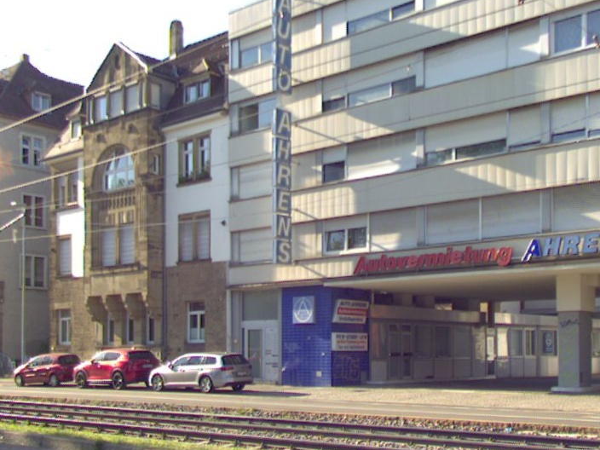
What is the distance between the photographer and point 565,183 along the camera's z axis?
27350 millimetres

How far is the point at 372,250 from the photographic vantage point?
32.3 m

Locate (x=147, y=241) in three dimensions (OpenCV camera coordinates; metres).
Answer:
(-7.12, 0.79, 39.63)

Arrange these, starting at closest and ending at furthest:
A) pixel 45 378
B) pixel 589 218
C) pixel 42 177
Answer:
pixel 589 218, pixel 45 378, pixel 42 177

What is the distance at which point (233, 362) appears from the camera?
31.1 metres

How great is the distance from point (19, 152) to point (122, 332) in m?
17.1

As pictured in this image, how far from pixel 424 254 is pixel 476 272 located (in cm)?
226

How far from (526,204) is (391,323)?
32.1 ft

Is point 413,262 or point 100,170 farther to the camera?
point 100,170

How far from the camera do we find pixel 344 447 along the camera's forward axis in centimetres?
1275

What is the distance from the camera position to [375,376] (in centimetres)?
3499

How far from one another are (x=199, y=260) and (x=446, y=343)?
12068 mm

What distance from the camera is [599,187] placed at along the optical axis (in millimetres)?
26831

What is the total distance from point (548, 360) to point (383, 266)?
20.1 m

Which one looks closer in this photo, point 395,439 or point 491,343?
point 395,439

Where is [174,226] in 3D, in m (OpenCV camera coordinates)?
(-5.89, 0.08, 39.84)

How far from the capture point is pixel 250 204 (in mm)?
36554

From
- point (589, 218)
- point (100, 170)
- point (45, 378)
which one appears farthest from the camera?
point (100, 170)

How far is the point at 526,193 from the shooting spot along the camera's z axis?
28.4 metres

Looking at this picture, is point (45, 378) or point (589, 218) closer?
point (589, 218)

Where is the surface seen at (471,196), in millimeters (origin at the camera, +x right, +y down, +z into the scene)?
(5860, -898, 29473)

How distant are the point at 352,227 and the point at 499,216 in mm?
6183

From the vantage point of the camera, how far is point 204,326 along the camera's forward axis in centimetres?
3782
